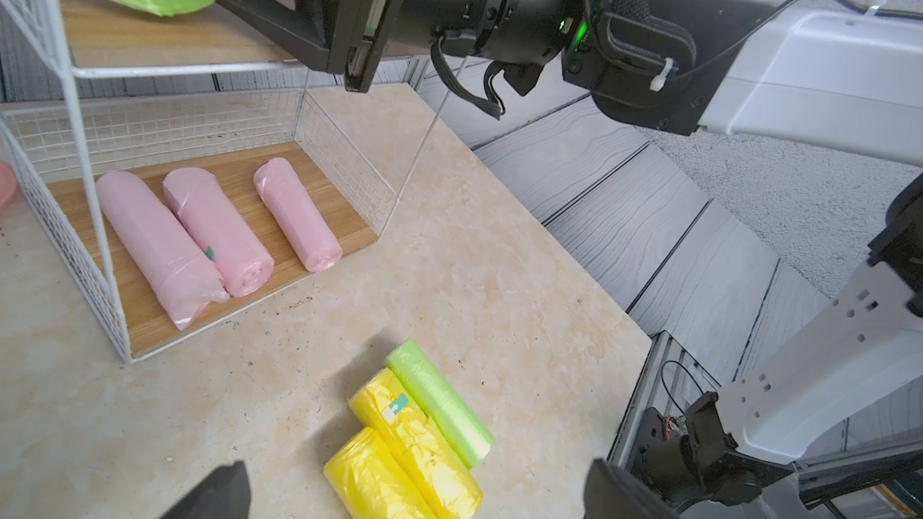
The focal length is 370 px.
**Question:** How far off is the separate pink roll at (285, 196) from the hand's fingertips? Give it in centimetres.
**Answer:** 35.9

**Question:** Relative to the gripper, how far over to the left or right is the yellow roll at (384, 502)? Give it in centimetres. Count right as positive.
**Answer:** -1.7

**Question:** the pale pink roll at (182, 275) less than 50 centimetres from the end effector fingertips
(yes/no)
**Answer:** Yes

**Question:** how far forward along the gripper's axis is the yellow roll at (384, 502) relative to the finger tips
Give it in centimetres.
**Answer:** 11.6

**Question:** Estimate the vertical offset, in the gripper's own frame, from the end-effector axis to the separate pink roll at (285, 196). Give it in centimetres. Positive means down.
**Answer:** 3.3

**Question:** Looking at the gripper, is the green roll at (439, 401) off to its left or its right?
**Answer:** right

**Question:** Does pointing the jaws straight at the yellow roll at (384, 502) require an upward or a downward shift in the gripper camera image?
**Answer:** down

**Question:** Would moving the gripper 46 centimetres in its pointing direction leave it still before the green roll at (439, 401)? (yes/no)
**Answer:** No

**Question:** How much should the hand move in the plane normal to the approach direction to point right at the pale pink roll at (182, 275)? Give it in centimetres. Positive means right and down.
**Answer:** [-18.4, 5.6]

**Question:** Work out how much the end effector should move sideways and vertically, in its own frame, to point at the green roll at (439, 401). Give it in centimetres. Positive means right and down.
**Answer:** [3.1, 18.0]

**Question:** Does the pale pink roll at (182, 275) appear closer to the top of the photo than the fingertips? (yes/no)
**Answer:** Yes

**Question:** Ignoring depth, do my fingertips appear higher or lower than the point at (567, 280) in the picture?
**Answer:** Lower

